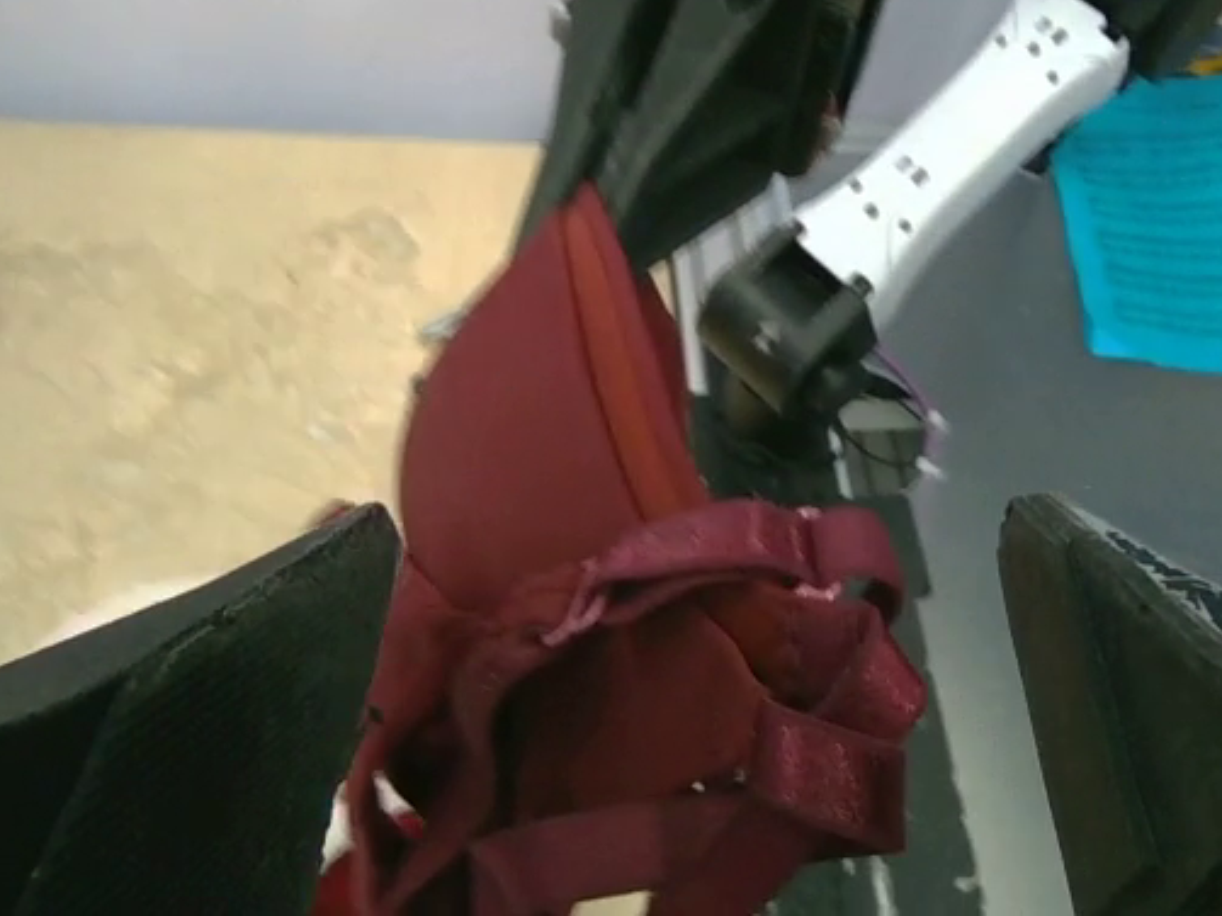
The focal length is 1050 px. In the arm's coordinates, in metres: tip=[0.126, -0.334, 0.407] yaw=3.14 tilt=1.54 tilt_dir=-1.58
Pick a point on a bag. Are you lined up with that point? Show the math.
Bag: at (649, 696)
Going straight down, the gripper lands at: (714, 519)
Gap right in the picture: about -0.006 m
Gap up in the picture: about -0.019 m
Picture right, in the arm's axes = (cos(yaw), sin(yaw)) = (cos(3.14), sin(3.14)) = (-1.000, 0.002)
Picture up, in the arm's axes = (-sin(yaw), cos(yaw)) = (-0.002, -1.000)
Move = gap right * picture right + gap up * picture up = -0.006 * (-1.000, 0.002) + (-0.019) * (-0.002, -1.000) = (0.006, 0.019) m
Goal = tip + move = (0.126, -0.334) + (0.006, 0.019) = (0.132, -0.315) m
Length of the move = sqrt(0.006^2 + 0.019^2) = 0.01992 m
Lined up (within 0.02 m)? 0.01992 < 0.02, so yes
